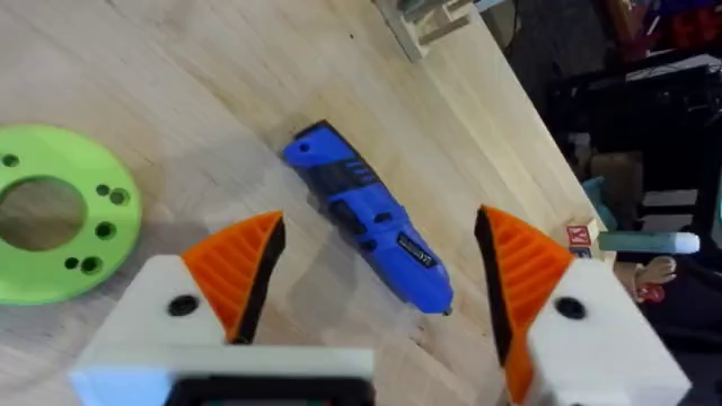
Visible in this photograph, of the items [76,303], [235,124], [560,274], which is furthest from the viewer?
[235,124]

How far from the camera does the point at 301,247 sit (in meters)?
0.319

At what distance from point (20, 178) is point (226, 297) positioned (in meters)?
0.148

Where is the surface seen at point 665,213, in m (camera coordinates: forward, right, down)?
(2.525, 1.832, 0.101)

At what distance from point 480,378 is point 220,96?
389 millimetres

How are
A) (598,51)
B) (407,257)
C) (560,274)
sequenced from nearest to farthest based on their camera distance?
1. (560,274)
2. (407,257)
3. (598,51)

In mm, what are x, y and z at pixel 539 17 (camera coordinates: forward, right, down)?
(2419, 1019, -1056)

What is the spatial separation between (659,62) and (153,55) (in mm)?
2531

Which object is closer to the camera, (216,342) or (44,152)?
(216,342)

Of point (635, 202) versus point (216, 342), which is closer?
point (216, 342)

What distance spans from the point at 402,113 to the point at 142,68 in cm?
22.4

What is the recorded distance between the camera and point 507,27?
80.40 inches

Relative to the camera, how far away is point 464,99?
0.463 metres

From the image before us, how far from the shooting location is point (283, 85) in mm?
317

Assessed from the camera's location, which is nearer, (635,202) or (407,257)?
(407,257)

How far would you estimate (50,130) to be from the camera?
8.18 inches

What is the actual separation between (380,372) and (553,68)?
8.487 ft

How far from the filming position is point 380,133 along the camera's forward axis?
14.91 inches

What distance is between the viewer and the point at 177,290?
0.124 m

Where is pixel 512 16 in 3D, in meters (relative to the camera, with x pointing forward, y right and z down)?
(2.097, 0.746, -0.921)

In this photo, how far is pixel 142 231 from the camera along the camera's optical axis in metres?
0.250

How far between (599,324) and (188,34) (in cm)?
28.0

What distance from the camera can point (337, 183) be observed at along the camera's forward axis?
30.4cm
